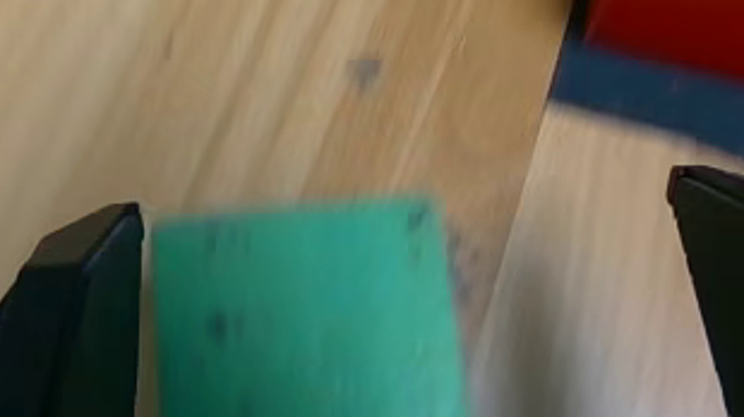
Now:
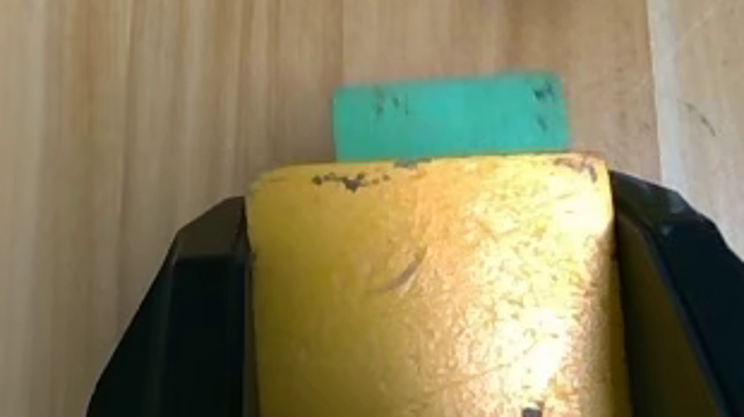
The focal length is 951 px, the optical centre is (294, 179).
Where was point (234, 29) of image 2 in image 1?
out of view
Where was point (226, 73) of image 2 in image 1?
out of view
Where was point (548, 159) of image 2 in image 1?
moved
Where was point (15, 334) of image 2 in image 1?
out of view
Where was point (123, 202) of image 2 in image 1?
out of view
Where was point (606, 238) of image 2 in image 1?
moved
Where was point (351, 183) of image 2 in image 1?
moved
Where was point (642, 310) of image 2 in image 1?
on the gripper
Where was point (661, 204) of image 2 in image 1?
on the gripper
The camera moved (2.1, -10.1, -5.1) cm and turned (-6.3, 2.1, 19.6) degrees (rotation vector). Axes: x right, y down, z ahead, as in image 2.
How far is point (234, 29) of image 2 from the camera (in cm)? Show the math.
Same point in image 1: out of view, so can't triangulate
Estimated depth ≈ 25.7 cm
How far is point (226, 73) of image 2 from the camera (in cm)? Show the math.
Same point in image 1: out of view, so can't triangulate
Estimated depth ≈ 25.4 cm
